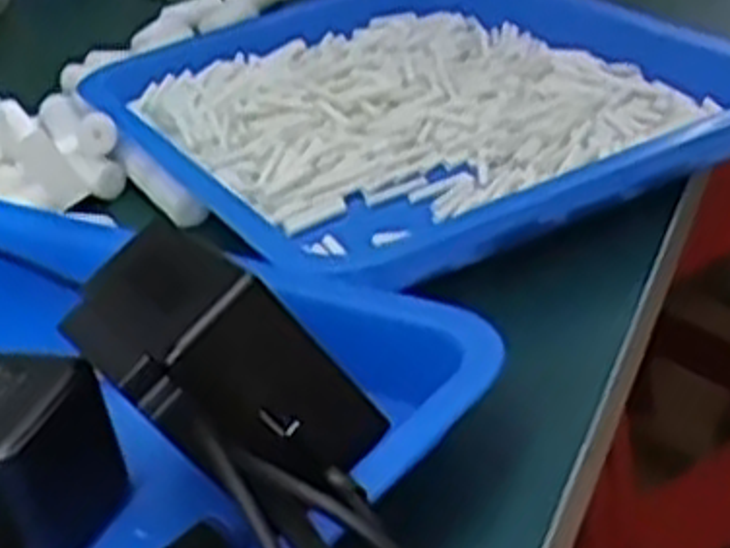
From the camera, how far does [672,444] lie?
5.184 feet

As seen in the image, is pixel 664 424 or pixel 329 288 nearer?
pixel 329 288

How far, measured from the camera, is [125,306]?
379mm

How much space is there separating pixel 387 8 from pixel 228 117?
155mm

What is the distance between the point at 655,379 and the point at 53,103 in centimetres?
103.3

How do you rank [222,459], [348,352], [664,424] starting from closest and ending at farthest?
1. [222,459]
2. [348,352]
3. [664,424]

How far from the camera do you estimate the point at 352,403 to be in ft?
1.238

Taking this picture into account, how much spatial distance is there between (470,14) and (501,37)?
0.035 metres

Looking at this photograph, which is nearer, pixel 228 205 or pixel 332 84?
pixel 228 205

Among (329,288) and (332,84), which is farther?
(332,84)

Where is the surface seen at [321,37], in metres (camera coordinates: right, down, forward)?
(-0.025, -0.137, 0.754)

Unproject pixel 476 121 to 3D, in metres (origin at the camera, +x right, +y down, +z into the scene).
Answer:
(0.053, -0.073, 0.620)

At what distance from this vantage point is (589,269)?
0.645 metres

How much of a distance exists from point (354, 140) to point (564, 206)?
0.138 metres

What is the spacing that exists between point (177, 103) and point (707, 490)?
0.858 m

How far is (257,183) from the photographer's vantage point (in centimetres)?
59.9

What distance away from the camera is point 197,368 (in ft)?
1.153

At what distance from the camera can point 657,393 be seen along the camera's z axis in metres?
1.588

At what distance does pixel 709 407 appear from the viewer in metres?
1.536

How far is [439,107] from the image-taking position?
639 mm

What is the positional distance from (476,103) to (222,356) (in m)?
0.312

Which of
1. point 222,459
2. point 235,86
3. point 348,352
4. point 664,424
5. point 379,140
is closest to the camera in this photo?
point 222,459

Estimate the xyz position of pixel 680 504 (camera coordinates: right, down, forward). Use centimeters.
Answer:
(32.5, 23.7, 132.6)
